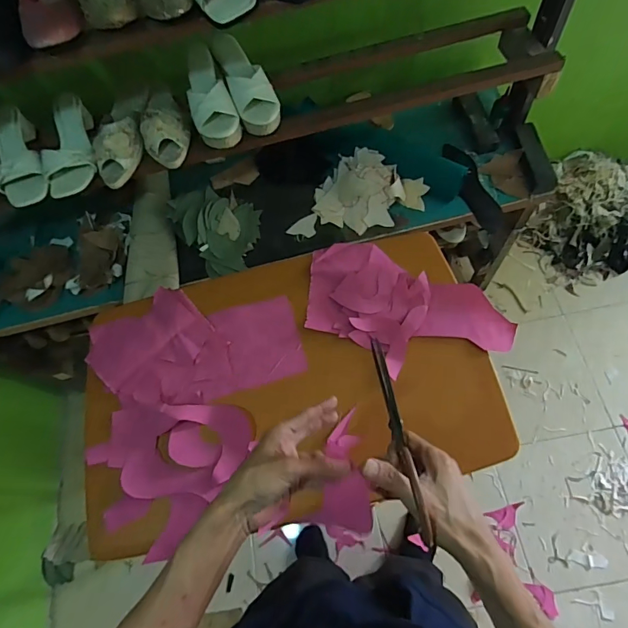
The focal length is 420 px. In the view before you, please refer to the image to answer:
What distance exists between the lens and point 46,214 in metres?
1.06

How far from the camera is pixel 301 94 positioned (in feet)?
3.75

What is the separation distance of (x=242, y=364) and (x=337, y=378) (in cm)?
18.0

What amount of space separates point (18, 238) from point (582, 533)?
5.764ft

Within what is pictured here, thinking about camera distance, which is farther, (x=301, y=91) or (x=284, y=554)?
(x=284, y=554)

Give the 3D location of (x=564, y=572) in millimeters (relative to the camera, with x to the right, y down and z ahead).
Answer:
(718, 740, 1193)

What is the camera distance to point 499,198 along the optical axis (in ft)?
3.31

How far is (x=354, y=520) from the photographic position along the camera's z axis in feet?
1.42

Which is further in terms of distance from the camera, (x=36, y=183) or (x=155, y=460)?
(x=36, y=183)

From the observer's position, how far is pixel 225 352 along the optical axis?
2.613ft

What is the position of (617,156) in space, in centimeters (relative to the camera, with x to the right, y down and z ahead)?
(125.7, -65.3, 172.6)

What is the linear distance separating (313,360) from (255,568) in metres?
0.89

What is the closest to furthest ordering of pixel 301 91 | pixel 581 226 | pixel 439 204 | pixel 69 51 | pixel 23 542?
1. pixel 69 51
2. pixel 439 204
3. pixel 301 91
4. pixel 23 542
5. pixel 581 226

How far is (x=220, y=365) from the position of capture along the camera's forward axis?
0.79 m

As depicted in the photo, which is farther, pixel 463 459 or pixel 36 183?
pixel 36 183

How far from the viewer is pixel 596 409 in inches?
53.42

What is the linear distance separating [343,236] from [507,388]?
834 millimetres

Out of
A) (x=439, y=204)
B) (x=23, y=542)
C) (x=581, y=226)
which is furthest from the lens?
(x=581, y=226)

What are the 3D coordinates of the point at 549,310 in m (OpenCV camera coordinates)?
(0.856, -0.013, 1.517)

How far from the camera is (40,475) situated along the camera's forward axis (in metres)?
1.38

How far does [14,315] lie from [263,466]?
0.94 meters

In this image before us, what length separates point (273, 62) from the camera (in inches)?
41.32

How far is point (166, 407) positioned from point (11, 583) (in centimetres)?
98.1
